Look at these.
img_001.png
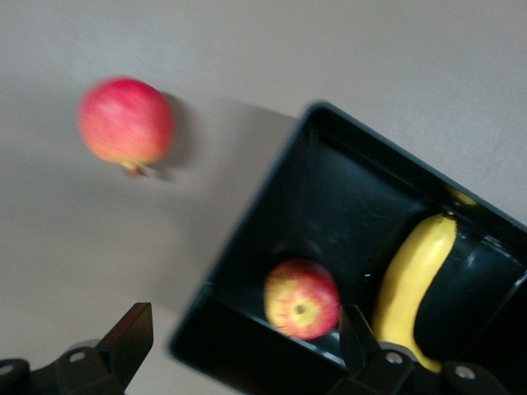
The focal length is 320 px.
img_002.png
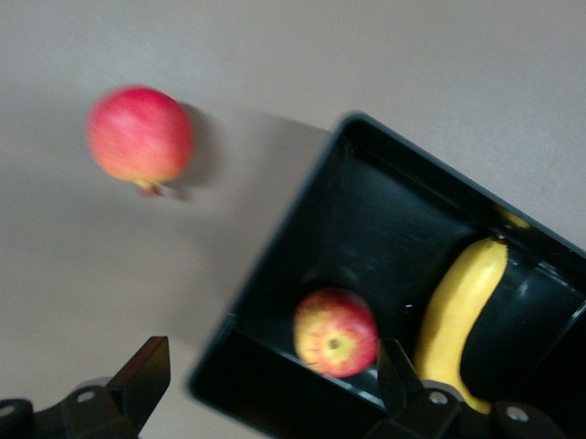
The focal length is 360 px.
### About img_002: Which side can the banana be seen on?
Right

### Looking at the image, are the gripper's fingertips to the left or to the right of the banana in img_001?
Left

